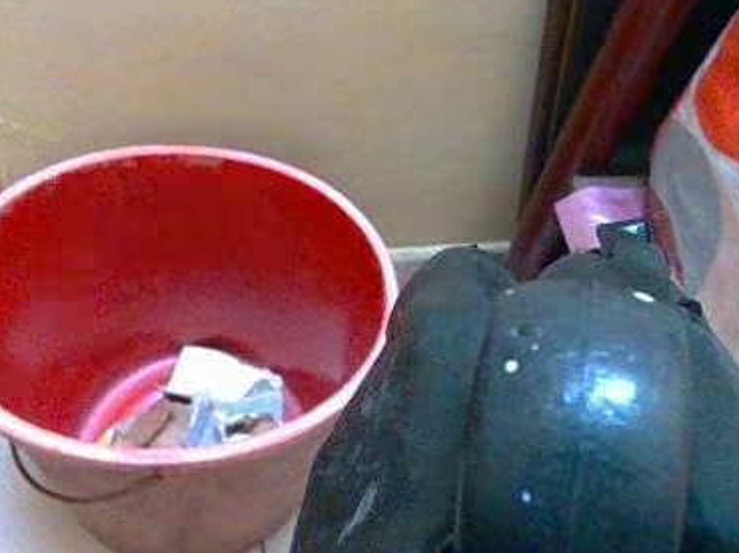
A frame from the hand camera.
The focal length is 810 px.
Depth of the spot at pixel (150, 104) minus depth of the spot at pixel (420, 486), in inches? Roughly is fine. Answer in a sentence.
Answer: Relative to the camera, the spot at pixel (150, 104) is deeper than the spot at pixel (420, 486) by 24 inches.
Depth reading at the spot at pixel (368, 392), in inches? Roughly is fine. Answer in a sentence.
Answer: The scene depth at the spot at pixel (368, 392) is 3 inches.
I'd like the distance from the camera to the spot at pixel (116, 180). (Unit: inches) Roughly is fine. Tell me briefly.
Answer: The spot at pixel (116, 180) sits 26 inches from the camera.
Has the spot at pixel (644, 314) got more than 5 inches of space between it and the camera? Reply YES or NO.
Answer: NO
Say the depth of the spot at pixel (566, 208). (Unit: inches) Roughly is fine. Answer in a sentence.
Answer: The range from the camera to the spot at pixel (566, 208) is 24 inches.
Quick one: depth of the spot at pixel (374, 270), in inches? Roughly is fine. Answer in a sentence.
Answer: The range from the camera to the spot at pixel (374, 270) is 25 inches.
